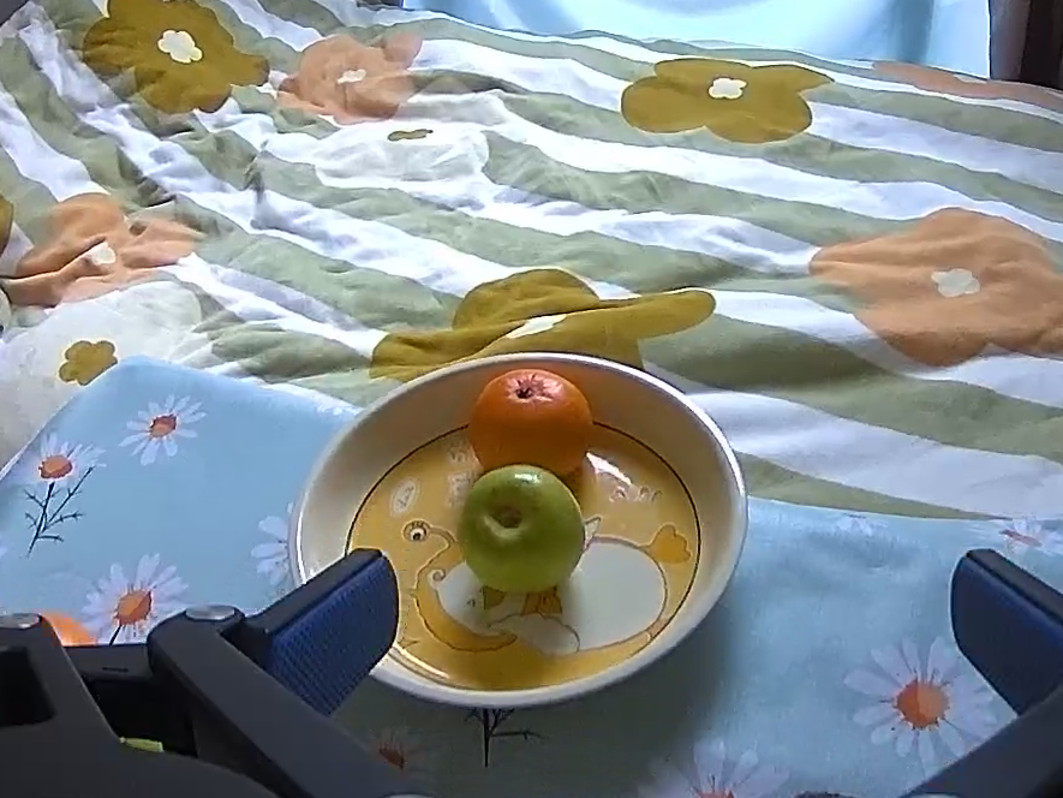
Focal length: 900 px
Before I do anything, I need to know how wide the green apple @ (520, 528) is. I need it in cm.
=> 5.1cm
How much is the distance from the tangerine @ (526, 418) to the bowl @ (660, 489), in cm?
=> 7.2cm
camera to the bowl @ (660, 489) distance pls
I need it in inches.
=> 16.4in
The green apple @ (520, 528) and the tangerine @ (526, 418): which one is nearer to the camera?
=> The green apple
